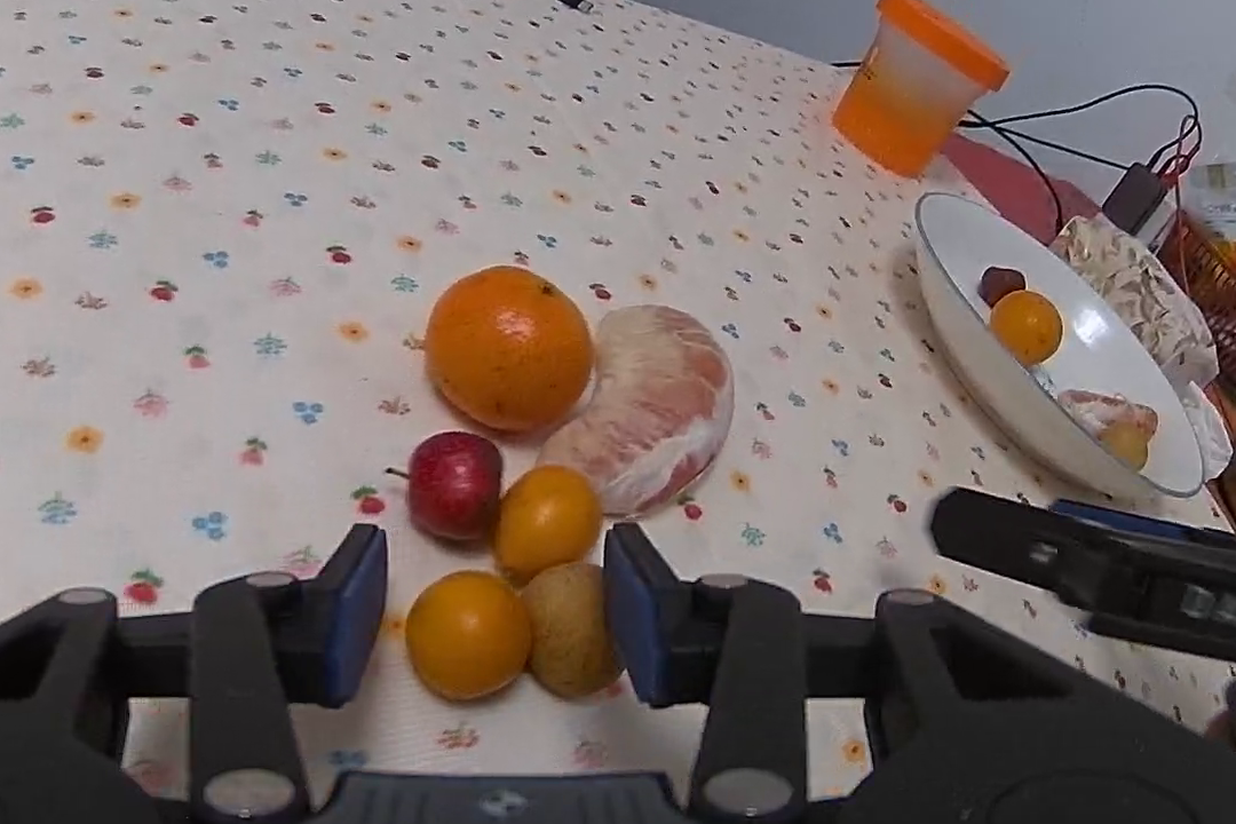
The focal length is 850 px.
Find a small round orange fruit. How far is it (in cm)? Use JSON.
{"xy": [505, 339], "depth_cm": 20.4}
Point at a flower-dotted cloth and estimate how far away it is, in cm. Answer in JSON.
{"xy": [65, 267], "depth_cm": 20.3}
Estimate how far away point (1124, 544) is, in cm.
14.9
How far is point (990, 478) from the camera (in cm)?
29.7
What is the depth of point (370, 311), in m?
0.23
